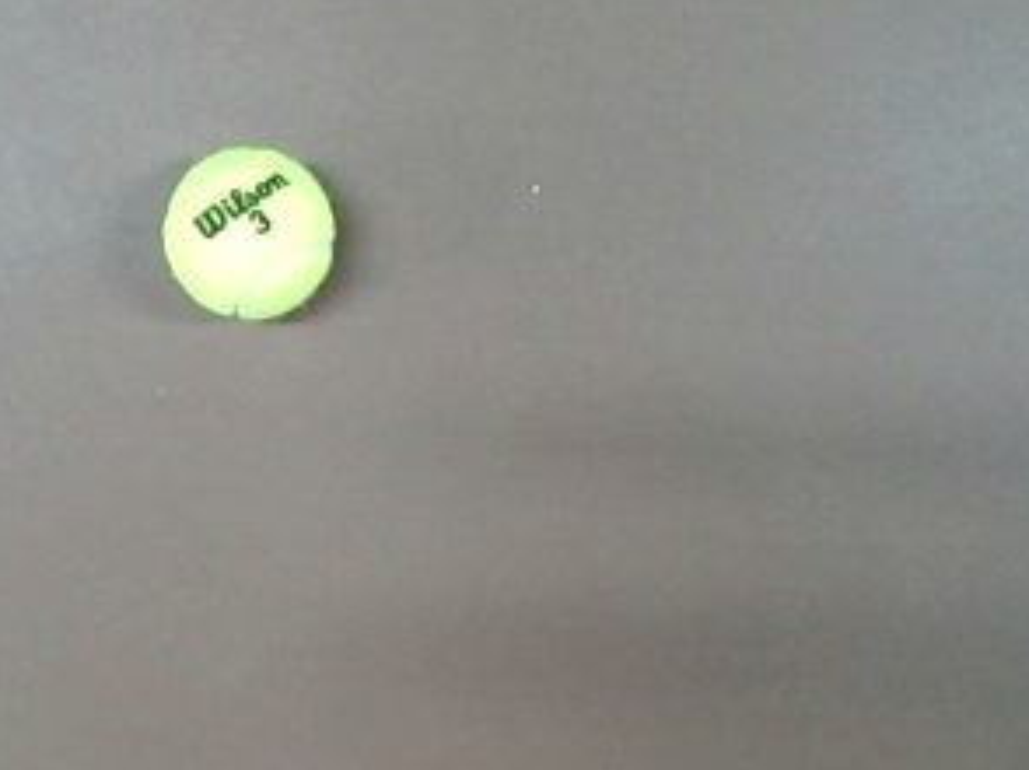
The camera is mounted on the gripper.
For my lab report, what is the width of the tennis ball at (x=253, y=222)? 6.8 cm
